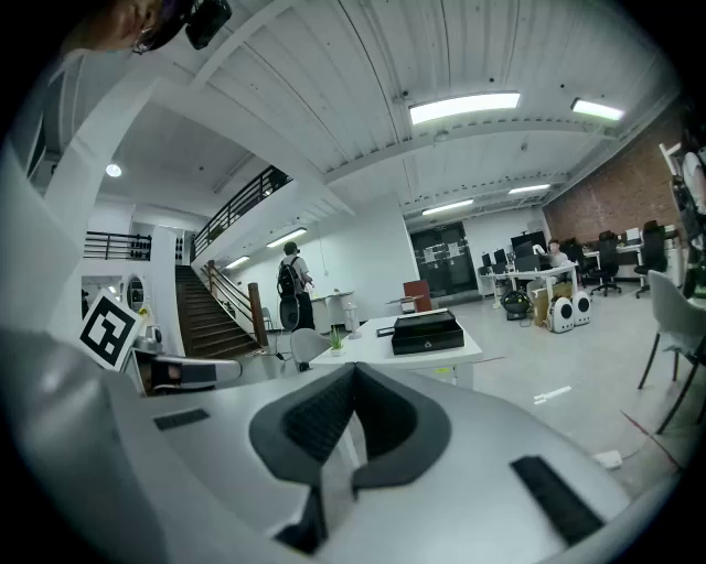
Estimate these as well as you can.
Estimate the camera's range to point column 316, row 359. Round it. Spell it out.
Sixty-five centimetres
Does point column 327, row 272 sit beyond the 850 centimetres mark from the camera? Write 1 for yes and 0 for no.
0
What is the distance between point column 316, row 359 and point column 261, row 180, measured point to point? Round it. Spell it out.
Four hundred eight centimetres
How far does point column 442, row 235 sit from point column 327, row 272? Round it. Spell it out.
Three hundred sixty-one centimetres
